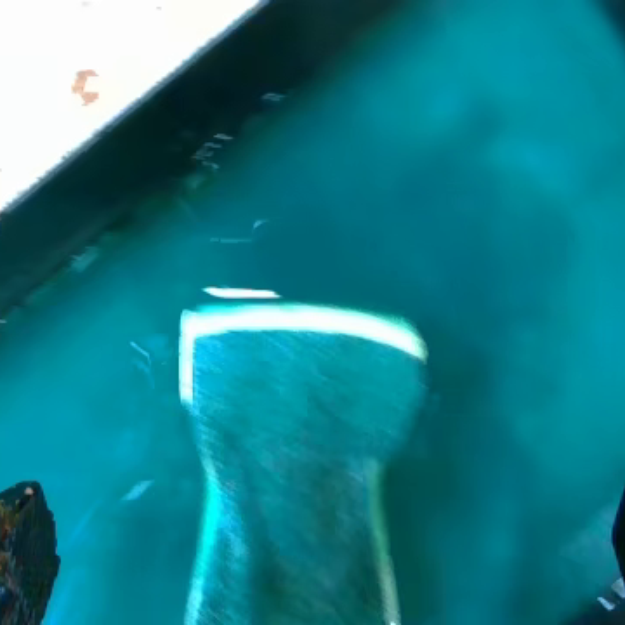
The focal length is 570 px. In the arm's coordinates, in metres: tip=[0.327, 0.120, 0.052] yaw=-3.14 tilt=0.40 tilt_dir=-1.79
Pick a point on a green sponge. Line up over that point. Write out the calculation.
Green sponge: pixel (292, 433)
Where the gripper would land: (313, 426)
Offset right in the image ≈ -0.006 m
Offset up in the image ≈ -0.002 m
Image right, in the arm's axes = (cos(yaw), sin(yaw)) = (cos(-3.14), sin(-3.14)) = (-1.000, -0.002)
Image up, in the arm's axes = (-sin(yaw), cos(yaw)) = (0.002, -1.000)
Move = offset right × image right + offset up × image up = -0.006 × (-1.000, -0.002) + (-0.002) × (0.002, -1.000) = (0.006, 0.002) m
New position = tip + move = (0.327, 0.120) + (0.006, 0.002) = (0.333, 0.122) m
Distance to move = √(0.006² + 0.002²) = 0.006 m
Lined up before the move (within 0.02 m)? 0.006 < 0.02, so yes
